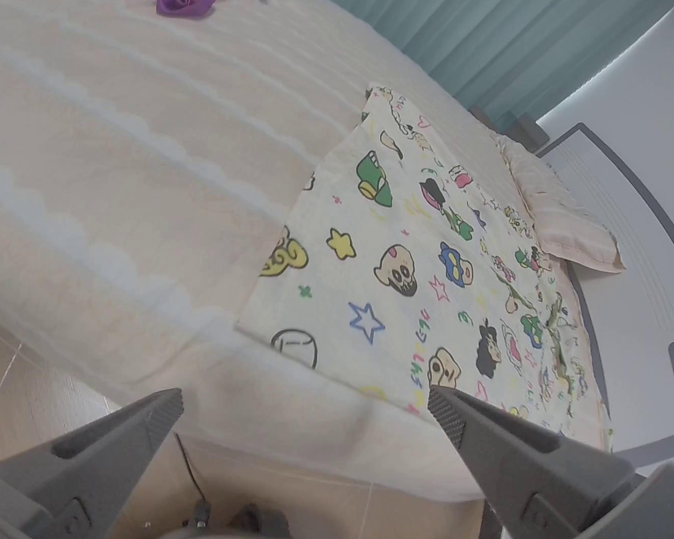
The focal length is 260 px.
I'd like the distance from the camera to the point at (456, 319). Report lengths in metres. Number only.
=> 0.209
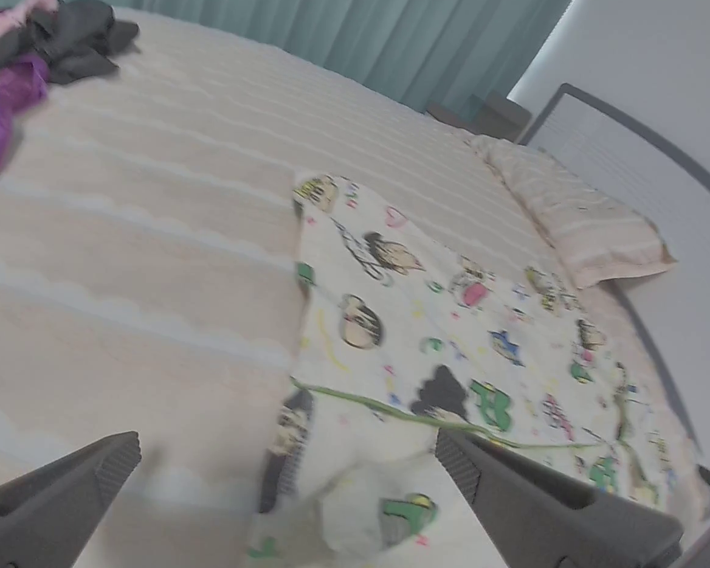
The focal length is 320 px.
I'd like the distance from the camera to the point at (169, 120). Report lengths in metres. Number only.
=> 0.277
